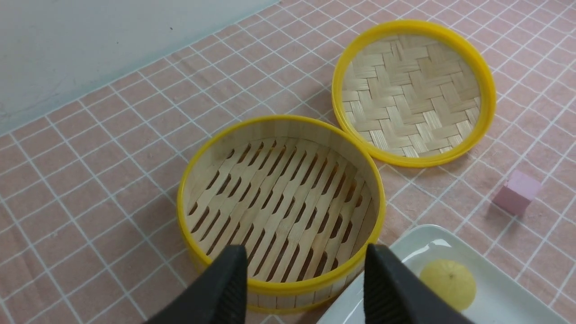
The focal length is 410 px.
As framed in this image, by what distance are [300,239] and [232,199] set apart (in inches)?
3.62

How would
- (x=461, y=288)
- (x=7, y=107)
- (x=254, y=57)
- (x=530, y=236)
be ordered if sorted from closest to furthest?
1. (x=461, y=288)
2. (x=530, y=236)
3. (x=7, y=107)
4. (x=254, y=57)

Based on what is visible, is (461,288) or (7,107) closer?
(461,288)

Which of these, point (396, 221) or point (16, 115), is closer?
point (396, 221)

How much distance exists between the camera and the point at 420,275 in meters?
0.42

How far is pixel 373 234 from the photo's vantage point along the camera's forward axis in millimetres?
408

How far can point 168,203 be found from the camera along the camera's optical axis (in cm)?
49.2

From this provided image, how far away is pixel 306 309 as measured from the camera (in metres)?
0.42

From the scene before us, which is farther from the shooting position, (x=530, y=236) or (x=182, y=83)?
(x=182, y=83)

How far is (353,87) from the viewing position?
0.58 meters

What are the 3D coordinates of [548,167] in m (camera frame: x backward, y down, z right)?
(-0.551, 0.001, 0.349)

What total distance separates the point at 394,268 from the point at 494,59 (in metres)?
0.70

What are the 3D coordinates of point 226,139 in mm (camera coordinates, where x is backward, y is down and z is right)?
(-492, -33, -77)

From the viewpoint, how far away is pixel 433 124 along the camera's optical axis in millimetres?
575

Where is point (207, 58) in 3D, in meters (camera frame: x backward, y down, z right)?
(-0.662, -0.177, -0.135)

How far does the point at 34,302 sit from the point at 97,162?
182mm

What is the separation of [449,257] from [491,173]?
6.07 inches

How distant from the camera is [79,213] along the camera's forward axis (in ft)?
1.57

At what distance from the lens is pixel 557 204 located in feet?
1.69

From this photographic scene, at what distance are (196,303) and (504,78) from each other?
0.71m

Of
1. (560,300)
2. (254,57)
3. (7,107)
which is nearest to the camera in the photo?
(560,300)

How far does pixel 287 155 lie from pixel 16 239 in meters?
0.32

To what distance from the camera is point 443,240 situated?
45.9cm
